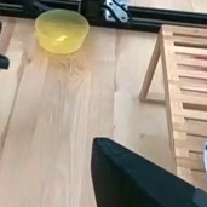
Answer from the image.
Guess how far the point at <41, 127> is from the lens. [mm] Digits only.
699
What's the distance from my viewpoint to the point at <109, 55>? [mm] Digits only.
864
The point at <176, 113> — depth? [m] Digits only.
0.551
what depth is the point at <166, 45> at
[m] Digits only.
0.648
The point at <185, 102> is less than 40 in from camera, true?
yes
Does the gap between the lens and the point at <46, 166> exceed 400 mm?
yes
